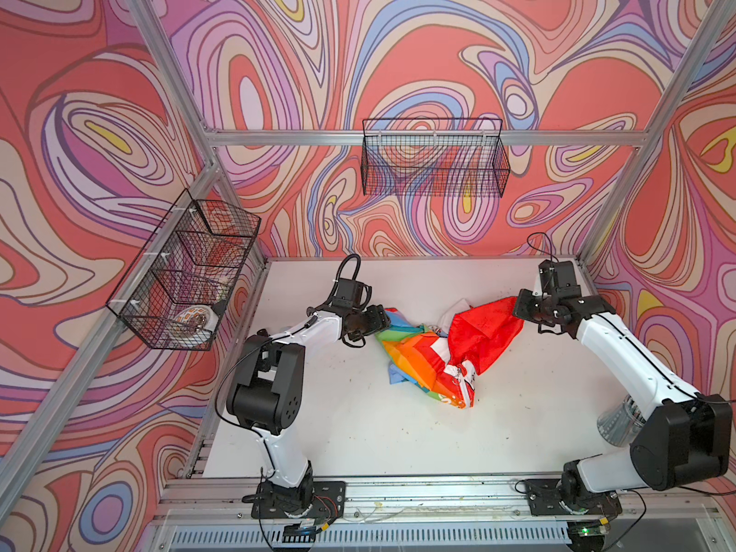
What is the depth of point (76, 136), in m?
0.568
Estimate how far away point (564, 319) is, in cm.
60.0
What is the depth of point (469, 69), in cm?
81.8
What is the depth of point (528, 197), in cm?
107.6
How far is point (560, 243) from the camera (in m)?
1.229
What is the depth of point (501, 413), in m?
0.883
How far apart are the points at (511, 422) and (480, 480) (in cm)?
16.2
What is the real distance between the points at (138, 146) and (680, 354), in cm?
131.3
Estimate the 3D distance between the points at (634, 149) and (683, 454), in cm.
83.7
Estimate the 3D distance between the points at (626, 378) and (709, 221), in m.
0.503
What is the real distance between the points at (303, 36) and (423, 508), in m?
1.090
